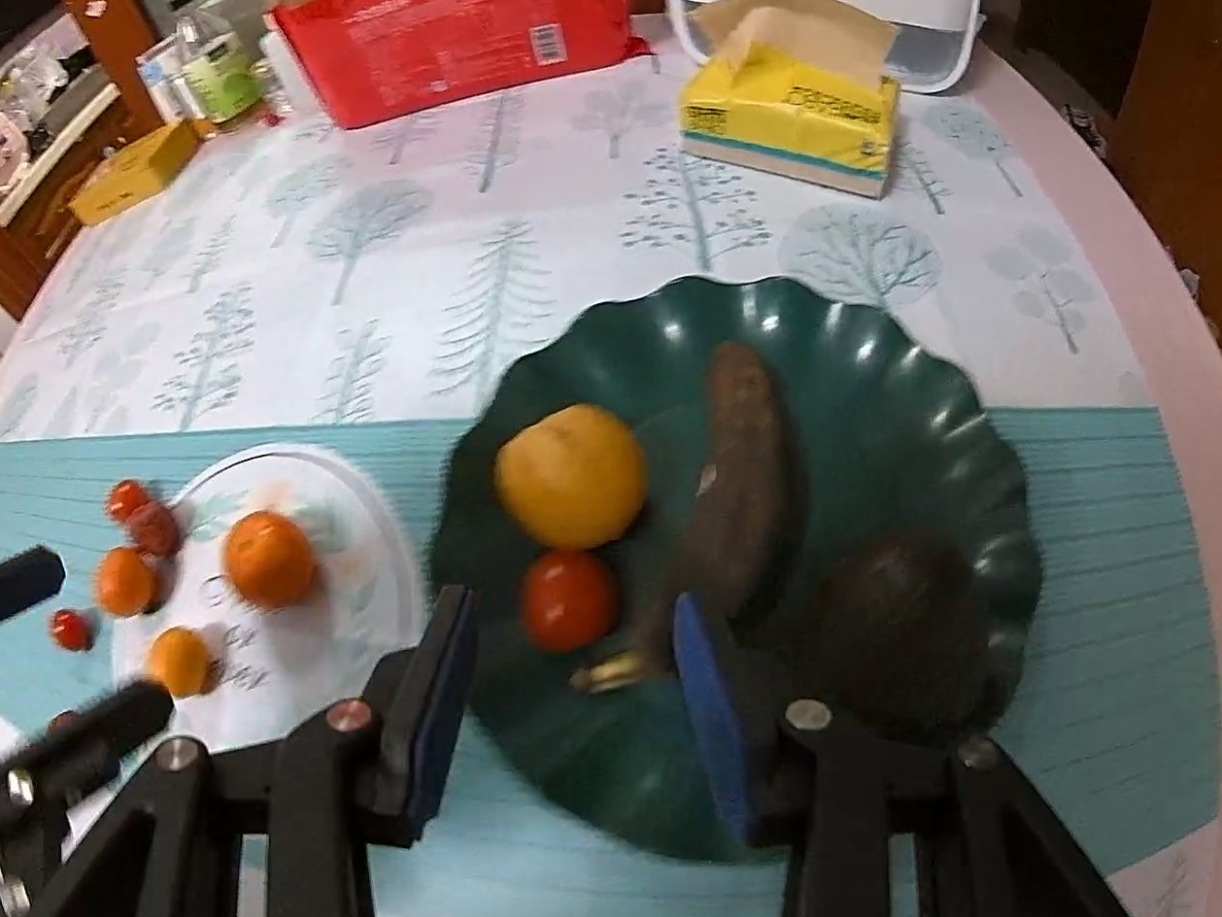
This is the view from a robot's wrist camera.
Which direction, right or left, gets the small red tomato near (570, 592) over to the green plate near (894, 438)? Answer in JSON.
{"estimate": "right"}
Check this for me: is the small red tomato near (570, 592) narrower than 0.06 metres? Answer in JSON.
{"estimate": true}
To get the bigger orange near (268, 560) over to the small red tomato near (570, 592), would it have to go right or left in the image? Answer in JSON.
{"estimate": "right"}
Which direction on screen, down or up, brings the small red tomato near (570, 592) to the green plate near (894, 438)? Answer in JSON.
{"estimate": "up"}
